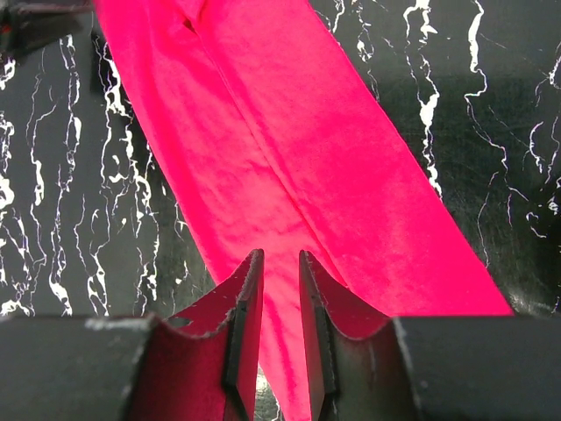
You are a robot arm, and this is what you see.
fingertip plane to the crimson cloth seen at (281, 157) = 166 mm.
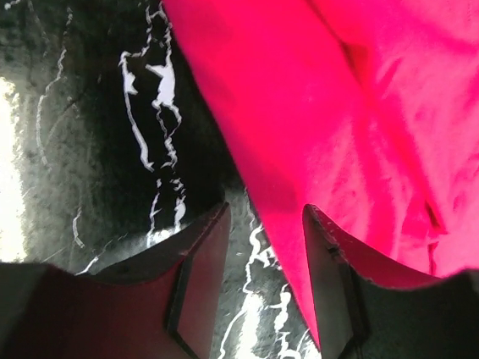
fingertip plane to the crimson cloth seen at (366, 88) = 50 mm.
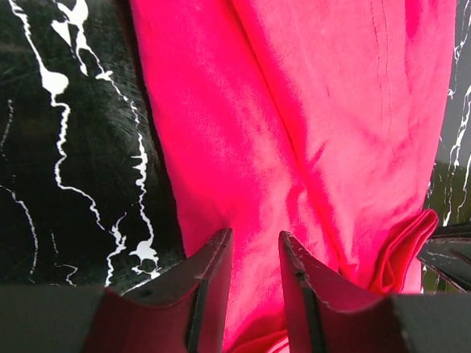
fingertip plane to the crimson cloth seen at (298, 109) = 48 mm.
